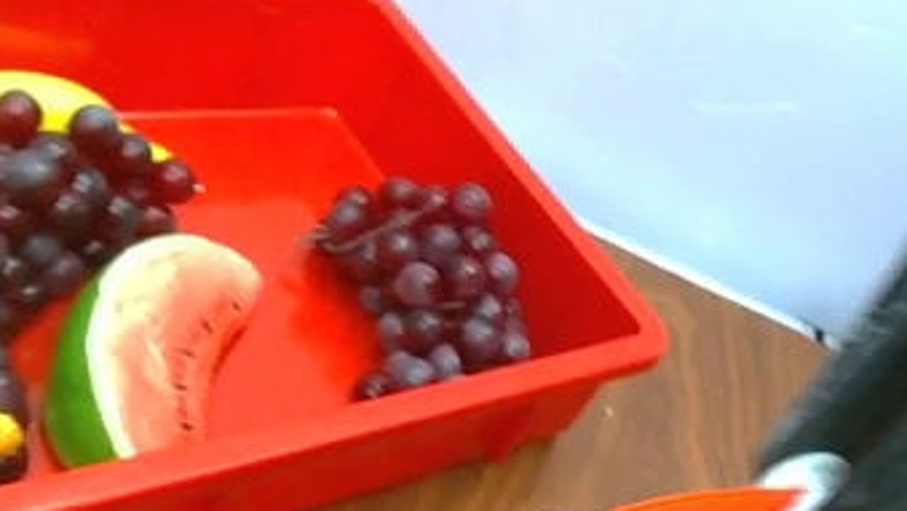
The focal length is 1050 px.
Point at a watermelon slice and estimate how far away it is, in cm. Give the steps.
Pixel: (153, 341)
Edges: (64, 319), (211, 384)
Apparent size = sqrt((211 - 64)^2 + (384 - 319)^2) = 161 px
Actual size: about 6.2 cm
Distance = focal length * actual size / apparent size = 1050 * 6.2 / 161 = 40.4 cm
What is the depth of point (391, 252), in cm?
47.9
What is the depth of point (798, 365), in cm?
65.7
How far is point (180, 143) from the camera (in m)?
0.543
